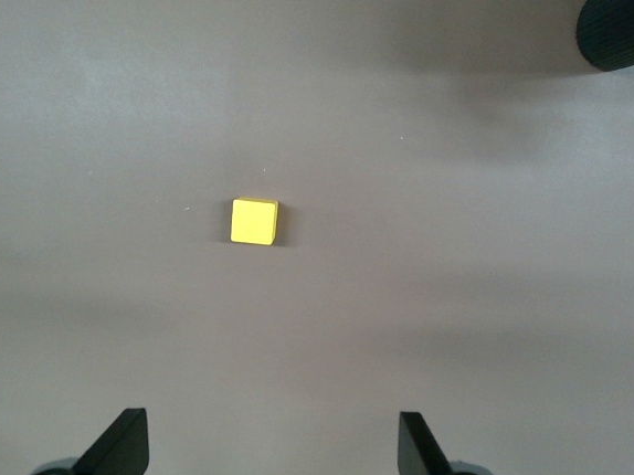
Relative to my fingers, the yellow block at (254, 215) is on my left.
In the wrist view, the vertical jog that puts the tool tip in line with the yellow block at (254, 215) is 8cm up.
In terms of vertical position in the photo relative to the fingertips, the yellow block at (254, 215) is further up.
